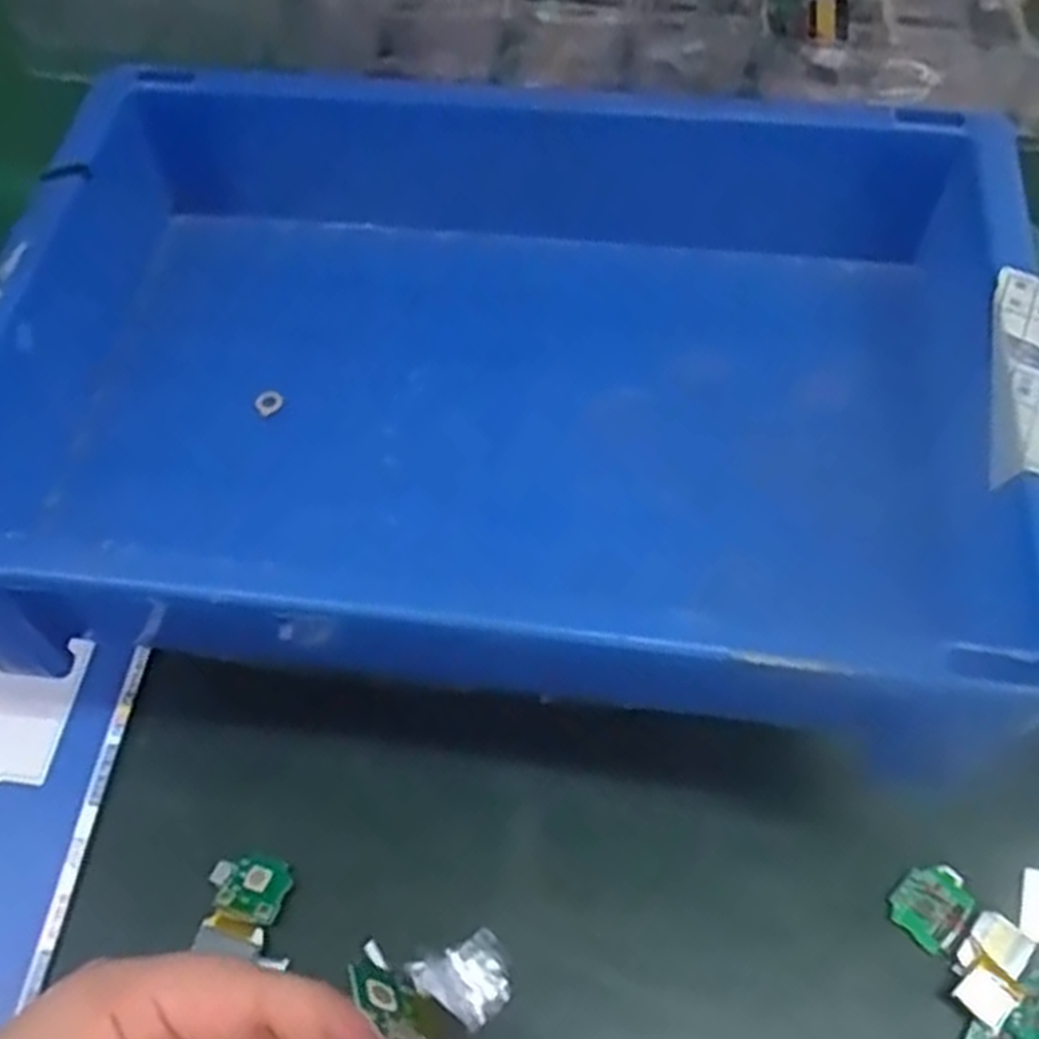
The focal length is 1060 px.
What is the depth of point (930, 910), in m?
0.329
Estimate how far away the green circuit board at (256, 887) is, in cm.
34.1
